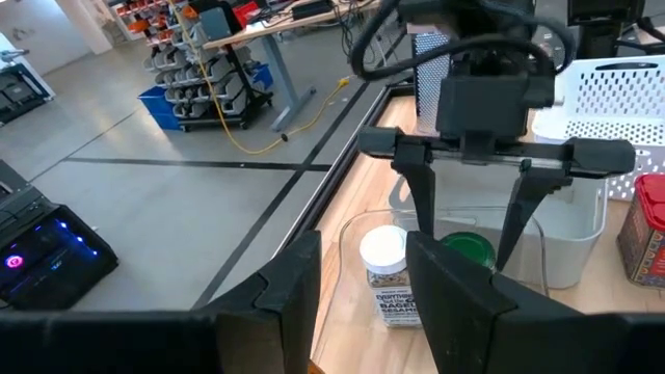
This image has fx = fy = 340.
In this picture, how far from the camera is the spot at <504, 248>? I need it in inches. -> The camera is 9.7 inches from the spot at <504, 248>.
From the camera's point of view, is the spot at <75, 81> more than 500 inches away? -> no
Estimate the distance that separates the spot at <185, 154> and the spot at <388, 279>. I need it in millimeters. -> ~3130 millimeters
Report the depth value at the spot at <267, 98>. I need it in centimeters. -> Maybe 329.9 centimeters.
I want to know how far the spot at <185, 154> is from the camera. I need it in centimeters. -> It's 305.5 centimeters away.
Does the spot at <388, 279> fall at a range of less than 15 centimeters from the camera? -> no
